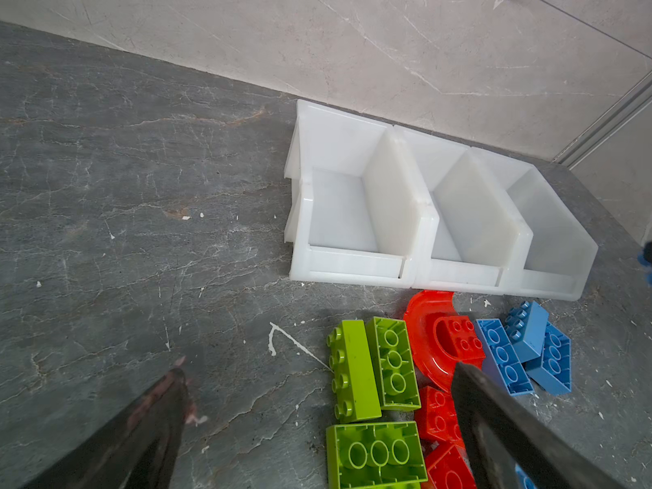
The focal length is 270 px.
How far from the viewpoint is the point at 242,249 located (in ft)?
0.860

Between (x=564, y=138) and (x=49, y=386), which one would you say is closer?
(x=49, y=386)

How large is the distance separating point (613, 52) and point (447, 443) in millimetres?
744

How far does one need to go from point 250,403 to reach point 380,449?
9.4cm

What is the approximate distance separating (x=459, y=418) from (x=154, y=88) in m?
0.446

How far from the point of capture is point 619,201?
613mm

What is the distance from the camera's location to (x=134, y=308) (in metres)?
0.206

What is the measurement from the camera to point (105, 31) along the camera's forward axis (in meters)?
0.381

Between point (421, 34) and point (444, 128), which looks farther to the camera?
point (444, 128)

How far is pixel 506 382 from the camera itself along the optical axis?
0.253 m

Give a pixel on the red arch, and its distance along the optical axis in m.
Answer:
[428,334], 0.260 m

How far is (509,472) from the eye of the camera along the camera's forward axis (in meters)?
0.081

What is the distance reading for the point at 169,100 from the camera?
347 millimetres

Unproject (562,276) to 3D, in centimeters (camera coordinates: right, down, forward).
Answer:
(28.2, 3.6, 33.1)

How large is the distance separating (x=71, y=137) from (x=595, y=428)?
1.944 feet

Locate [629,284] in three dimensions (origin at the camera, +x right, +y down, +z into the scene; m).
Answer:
(0.506, 0.062, 0.462)

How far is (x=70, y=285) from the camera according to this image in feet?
0.658

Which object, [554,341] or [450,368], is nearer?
[450,368]
